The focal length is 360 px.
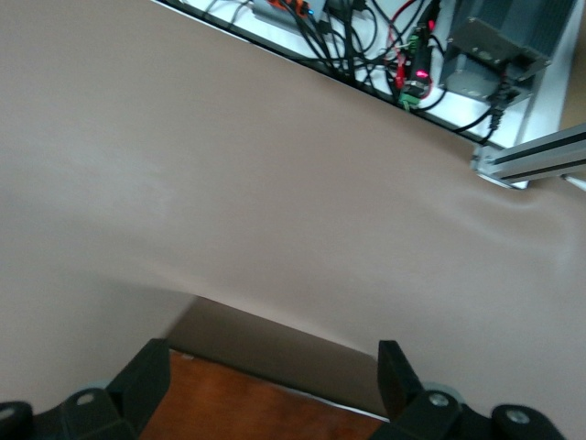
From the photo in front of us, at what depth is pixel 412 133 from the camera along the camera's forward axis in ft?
1.731

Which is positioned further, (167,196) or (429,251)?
(429,251)

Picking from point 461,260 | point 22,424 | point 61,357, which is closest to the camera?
point 22,424

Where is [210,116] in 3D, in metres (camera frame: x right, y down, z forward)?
(-0.119, -0.148, 0.491)

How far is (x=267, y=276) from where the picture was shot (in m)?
0.491

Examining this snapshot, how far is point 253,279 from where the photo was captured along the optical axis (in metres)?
0.488

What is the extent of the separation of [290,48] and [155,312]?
420 millimetres

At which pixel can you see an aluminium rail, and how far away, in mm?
[540, 156], 406 mm

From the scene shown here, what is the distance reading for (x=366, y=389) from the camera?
35.0 centimetres

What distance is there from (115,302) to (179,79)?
0.314 metres

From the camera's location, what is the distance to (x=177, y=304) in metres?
0.474

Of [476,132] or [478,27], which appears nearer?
[478,27]

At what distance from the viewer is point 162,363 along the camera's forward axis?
0.143 metres

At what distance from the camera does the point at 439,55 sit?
0.542 m

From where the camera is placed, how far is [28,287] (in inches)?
17.80

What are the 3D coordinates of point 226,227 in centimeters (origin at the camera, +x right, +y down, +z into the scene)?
(-9.5, 0.5, 48.7)

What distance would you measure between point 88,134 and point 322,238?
0.346 meters

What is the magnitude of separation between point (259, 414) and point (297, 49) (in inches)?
18.75
